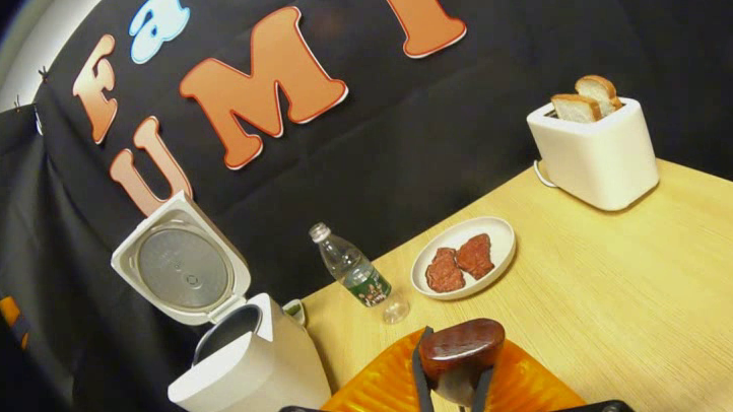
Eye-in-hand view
Between the table located at 710,300 and the open cooker located at 252,370, what's closest to the camera? the table
closer to camera: the white plate located at 495,241 or the wooden spoon located at 461,345? the wooden spoon
In the actual world, the white toaster located at 592,148 is how far from the wooden spoon located at 461,345, in millimetres? 359 mm
How much more distant from the viewpoint is point 350,39 than the white toaster located at 592,148, in millimetres? 309 mm
